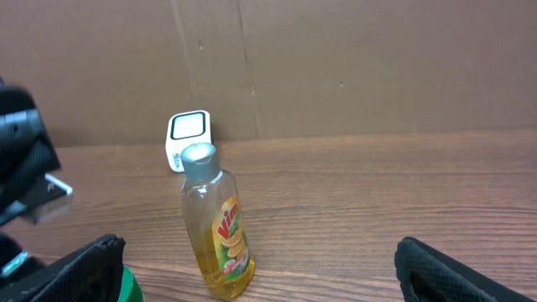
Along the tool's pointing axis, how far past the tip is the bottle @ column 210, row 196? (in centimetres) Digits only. 12.9
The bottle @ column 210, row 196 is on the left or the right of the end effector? left
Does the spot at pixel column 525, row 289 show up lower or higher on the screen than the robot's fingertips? lower
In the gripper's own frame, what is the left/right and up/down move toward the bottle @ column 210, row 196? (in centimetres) left: 5.0, down: 6.6
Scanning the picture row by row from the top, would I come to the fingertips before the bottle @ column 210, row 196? no
